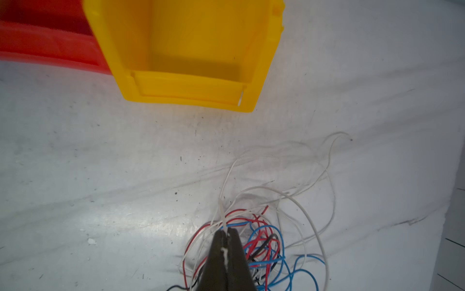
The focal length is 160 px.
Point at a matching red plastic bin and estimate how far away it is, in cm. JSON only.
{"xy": [46, 32], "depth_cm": 12.4}
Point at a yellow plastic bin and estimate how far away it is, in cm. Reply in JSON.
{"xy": [188, 52], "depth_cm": 17.6}
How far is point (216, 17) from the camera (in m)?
0.177
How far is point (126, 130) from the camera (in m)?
0.174
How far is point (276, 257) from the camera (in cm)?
19.8
